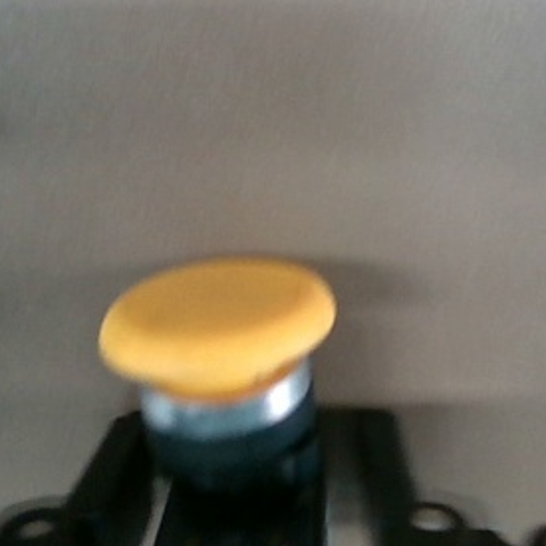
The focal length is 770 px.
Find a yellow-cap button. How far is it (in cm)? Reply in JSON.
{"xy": [215, 328], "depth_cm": 12.2}
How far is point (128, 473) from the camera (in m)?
0.144
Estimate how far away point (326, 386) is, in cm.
15.2
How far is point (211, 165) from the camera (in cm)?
14.2
